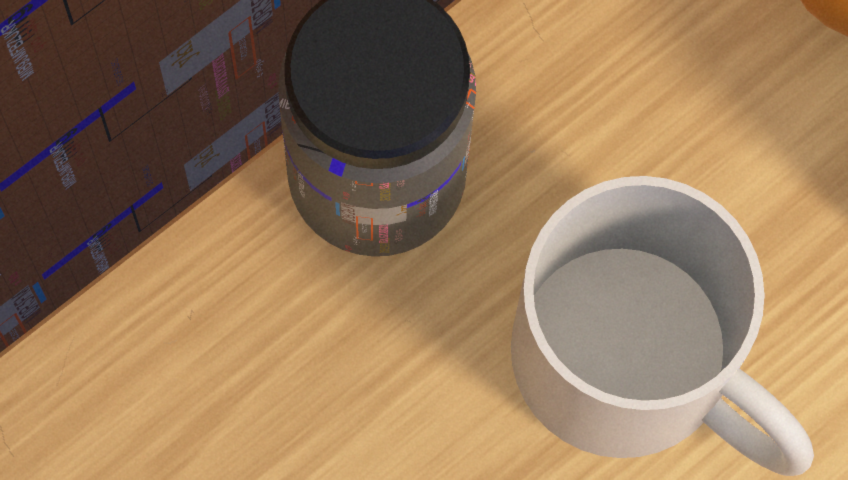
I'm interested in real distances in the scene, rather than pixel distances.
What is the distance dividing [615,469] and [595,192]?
0.368 ft

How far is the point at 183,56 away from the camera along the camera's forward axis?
132.7 cm

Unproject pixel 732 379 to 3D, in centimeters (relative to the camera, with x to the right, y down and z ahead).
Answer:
(9.7, 4.4, 84.6)

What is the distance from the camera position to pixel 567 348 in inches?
36.14

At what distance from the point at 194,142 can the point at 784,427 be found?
66.8 centimetres

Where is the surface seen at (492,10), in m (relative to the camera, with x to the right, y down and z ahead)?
(0.024, -0.082, 0.953)

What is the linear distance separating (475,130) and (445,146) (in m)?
0.106

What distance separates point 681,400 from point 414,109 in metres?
0.123

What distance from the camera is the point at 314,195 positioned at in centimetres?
87.7

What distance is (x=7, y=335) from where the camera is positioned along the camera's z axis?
151.1 centimetres

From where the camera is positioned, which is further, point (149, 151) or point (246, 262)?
point (149, 151)

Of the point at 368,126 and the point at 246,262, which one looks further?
the point at 246,262

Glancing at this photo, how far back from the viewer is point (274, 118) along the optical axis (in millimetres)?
1528

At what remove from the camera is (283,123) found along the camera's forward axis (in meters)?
0.846

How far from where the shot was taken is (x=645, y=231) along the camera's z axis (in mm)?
903

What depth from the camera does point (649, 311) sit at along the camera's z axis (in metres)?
0.922
